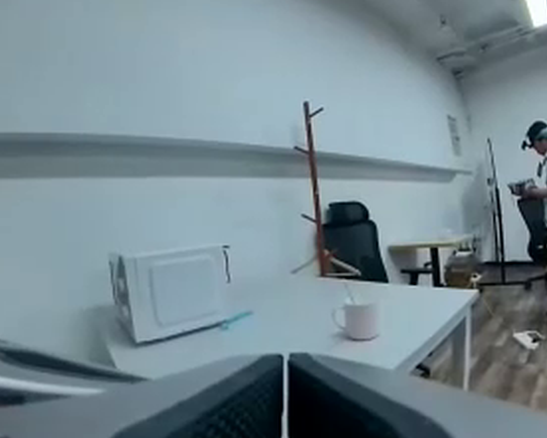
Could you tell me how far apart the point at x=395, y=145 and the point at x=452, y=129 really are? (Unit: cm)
174.3 centimetres.
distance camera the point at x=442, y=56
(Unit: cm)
337.5 centimetres.
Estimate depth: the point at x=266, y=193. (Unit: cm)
175.5 centimetres.
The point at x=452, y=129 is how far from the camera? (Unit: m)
3.510 metres.
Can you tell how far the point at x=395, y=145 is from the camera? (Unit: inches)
97.8 inches.
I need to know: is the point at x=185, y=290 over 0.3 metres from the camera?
Yes.
